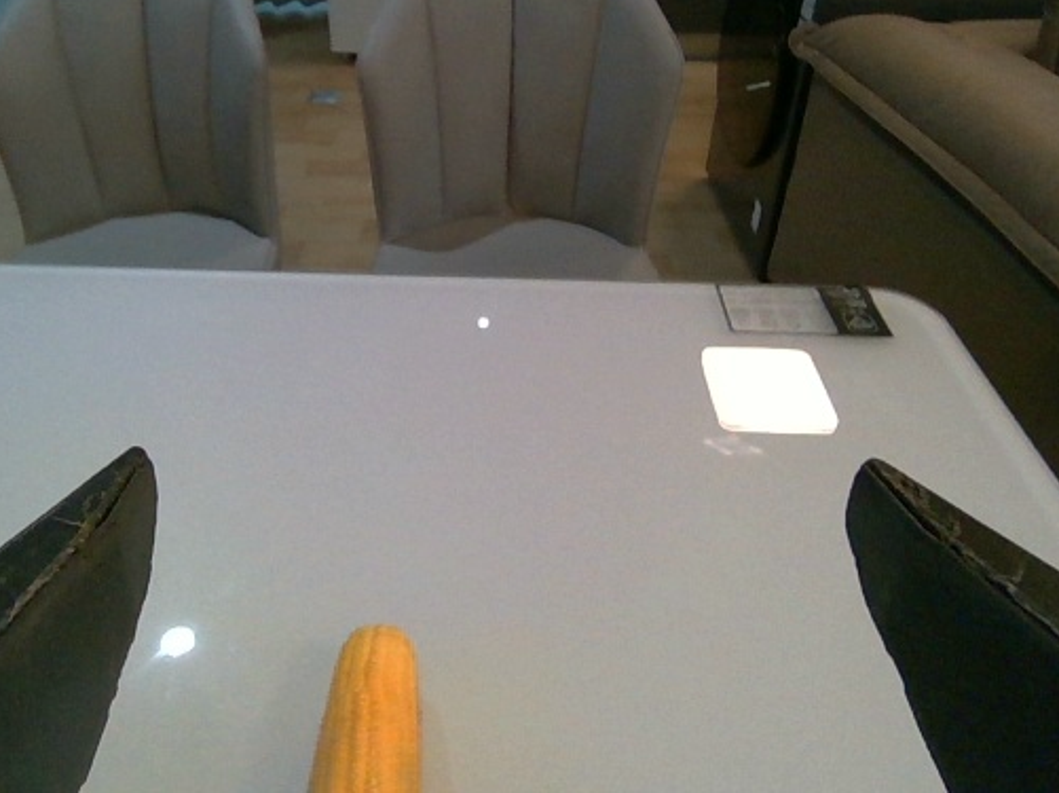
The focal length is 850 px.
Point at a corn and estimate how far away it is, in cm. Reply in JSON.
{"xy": [368, 751], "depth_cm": 35.3}
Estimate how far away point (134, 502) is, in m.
0.092
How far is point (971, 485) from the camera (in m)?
0.577
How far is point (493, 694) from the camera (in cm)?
43.6
